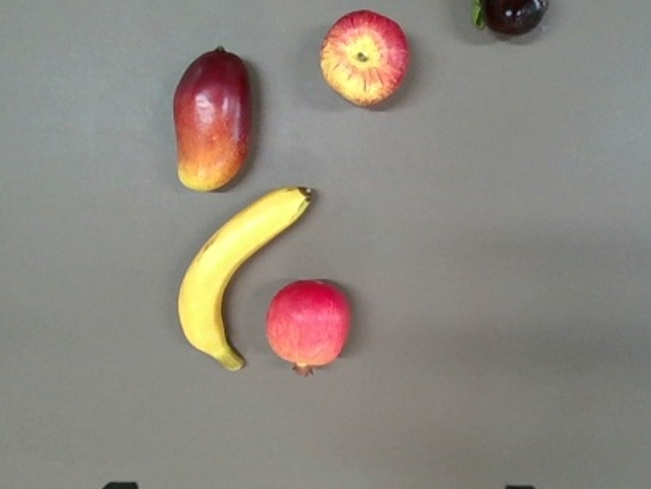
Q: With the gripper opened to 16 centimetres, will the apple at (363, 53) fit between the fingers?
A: Yes
